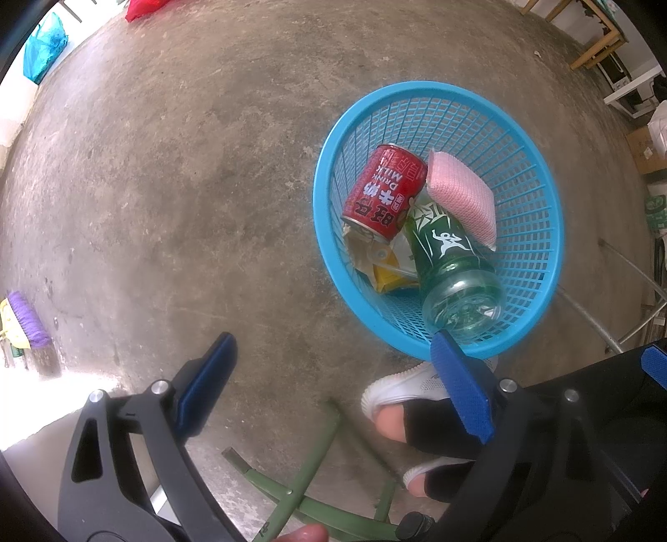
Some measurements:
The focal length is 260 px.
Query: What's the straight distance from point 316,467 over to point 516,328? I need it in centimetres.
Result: 29.7
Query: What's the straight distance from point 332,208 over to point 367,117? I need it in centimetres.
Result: 8.6
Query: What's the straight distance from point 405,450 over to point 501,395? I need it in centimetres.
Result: 45.6
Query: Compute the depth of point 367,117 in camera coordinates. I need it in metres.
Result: 0.189
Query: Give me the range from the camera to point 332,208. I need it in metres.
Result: 0.189
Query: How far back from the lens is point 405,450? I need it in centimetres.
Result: 38.4
